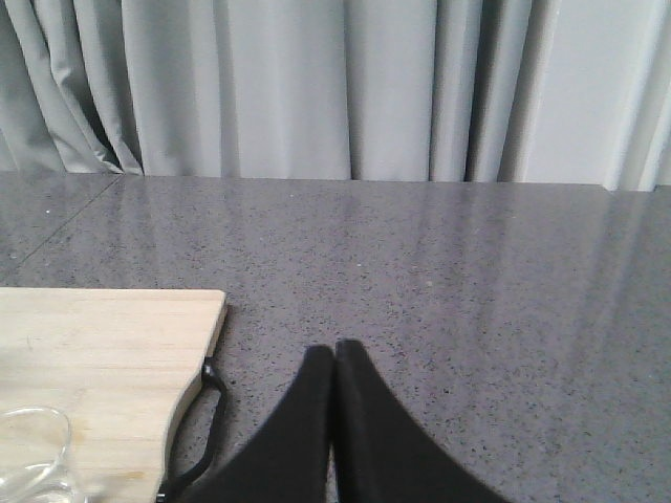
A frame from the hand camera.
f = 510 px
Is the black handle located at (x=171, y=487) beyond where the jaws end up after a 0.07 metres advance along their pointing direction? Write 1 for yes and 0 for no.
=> 1
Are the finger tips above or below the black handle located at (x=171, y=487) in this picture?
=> above
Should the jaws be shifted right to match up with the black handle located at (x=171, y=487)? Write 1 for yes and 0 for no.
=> 0
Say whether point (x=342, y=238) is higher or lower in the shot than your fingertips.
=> higher
